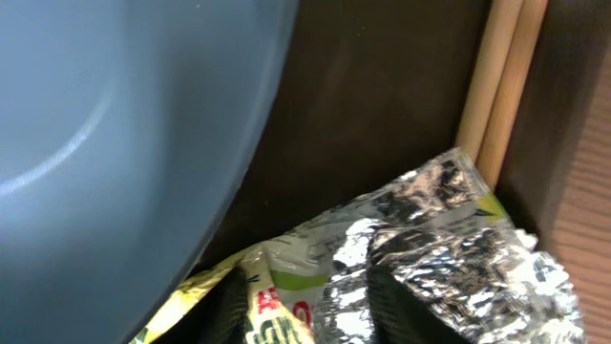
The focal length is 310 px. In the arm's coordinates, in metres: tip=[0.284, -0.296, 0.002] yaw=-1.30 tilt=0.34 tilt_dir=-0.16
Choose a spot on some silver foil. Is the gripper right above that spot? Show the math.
Silver foil: at (495, 288)
Going straight down, the gripper lands at: (304, 282)
Gap right in the picture ≈ 0.054 m
Gap up in the picture ≈ 0.002 m
Picture right, in the arm's axes = (cos(yaw), sin(yaw)) = (cos(-1.30), sin(-1.30)) = (0.267, -0.964)
Picture up, in the arm's axes = (-sin(yaw), cos(yaw)) = (0.964, 0.267)
Move = gap right × picture right + gap up × picture up = 0.054 × (0.267, -0.964) + 0.002 × (0.964, 0.267) = (0.016, -0.052) m
Goal = tip + move = (0.284, -0.296) + (0.016, -0.052) = (0.300, -0.348) m
Length of the move = √(0.016² + (-0.052)²) = 0.054 m
Lined up (within 0.02 m)? 0.054 ≥ 0.02, so no
